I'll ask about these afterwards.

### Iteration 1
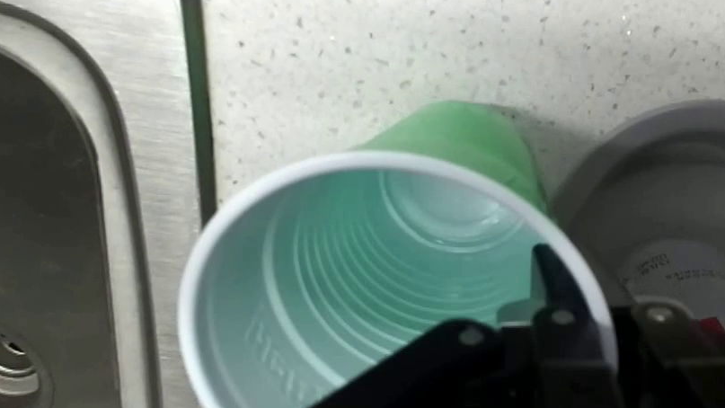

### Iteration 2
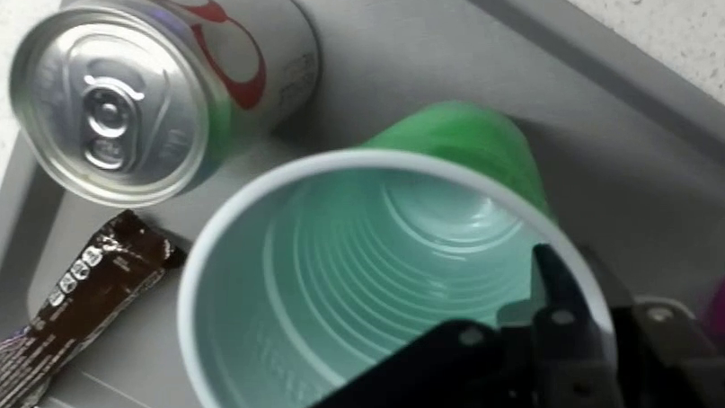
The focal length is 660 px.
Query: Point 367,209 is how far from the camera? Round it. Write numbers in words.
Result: twenty-three centimetres
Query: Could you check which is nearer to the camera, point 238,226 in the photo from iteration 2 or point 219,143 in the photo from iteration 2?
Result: point 238,226 in the photo from iteration 2
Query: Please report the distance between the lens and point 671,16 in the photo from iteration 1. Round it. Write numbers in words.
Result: twenty-two centimetres
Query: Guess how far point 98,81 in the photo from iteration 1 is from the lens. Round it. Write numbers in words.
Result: twenty-seven centimetres
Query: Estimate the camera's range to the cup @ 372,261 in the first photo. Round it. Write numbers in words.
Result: twenty-two centimetres
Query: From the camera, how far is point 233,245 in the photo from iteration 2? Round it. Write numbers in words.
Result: fifteen centimetres
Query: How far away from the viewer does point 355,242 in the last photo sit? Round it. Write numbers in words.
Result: twenty-two centimetres
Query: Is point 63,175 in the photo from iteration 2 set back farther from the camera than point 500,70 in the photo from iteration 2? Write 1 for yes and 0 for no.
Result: 0
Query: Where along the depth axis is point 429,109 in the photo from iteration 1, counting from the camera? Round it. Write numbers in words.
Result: twenty-four centimetres
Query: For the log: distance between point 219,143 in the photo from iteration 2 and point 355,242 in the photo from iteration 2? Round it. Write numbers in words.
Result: six centimetres
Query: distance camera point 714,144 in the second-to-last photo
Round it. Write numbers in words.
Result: twenty-four centimetres
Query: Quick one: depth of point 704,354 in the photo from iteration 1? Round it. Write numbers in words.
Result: ten centimetres
